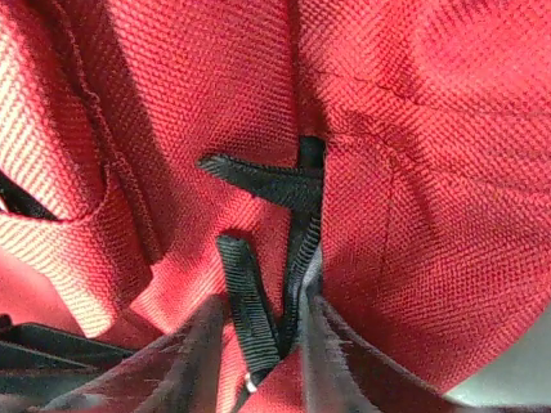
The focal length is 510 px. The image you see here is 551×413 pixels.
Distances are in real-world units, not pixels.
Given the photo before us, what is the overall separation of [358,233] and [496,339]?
0.120 ft

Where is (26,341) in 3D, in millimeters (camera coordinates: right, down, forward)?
(-103, 56, 204)

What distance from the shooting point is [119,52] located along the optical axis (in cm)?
8.6

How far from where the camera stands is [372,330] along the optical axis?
0.403 feet

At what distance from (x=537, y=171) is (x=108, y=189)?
7.8 cm

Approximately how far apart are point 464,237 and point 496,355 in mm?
29

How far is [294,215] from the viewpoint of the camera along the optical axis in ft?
0.408

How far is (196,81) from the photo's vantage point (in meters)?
0.092

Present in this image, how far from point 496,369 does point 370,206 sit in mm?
50

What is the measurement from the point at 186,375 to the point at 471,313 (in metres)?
0.060

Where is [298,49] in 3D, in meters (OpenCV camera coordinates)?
(0.004, -0.030, 0.099)

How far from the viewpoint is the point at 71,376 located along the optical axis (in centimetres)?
17.2

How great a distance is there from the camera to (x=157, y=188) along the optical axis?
0.359 ft

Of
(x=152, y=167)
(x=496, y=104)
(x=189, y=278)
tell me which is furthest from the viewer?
(x=189, y=278)

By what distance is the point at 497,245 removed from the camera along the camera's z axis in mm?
96

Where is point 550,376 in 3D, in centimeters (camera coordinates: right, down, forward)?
(6.0, 3.7, 10.7)

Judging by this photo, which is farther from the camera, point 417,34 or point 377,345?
point 377,345

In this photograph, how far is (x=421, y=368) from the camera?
0.382 feet

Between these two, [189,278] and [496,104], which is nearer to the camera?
[496,104]

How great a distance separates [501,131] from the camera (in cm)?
8.5

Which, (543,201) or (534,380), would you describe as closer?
(543,201)

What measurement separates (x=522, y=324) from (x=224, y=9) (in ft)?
0.271

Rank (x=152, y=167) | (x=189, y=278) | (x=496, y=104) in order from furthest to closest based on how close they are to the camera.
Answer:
(x=189, y=278) → (x=152, y=167) → (x=496, y=104)
